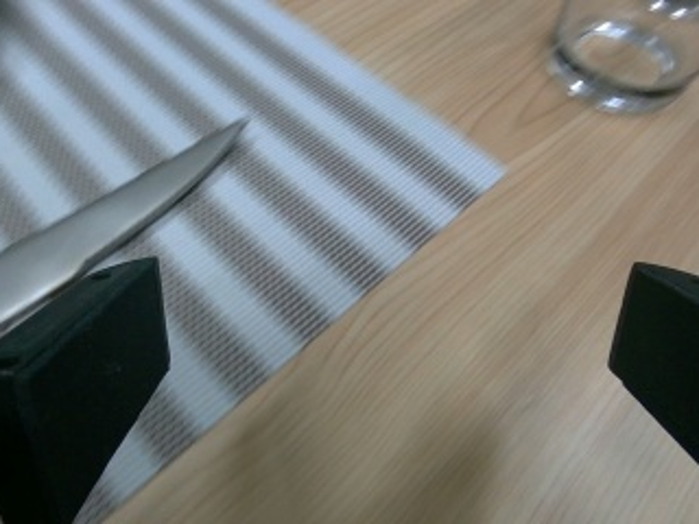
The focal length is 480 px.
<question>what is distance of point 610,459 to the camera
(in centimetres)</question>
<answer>Approx. 12.1 centimetres.</answer>
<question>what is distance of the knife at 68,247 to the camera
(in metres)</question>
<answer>Approx. 0.137 metres.</answer>
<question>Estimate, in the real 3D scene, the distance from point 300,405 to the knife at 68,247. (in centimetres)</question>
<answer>Approx. 8.2 centimetres.</answer>
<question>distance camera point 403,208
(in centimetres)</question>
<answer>Approx. 15.6 centimetres.</answer>
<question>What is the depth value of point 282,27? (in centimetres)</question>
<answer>Approx. 20.0 centimetres.</answer>
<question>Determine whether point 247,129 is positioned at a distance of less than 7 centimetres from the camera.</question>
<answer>No.</answer>
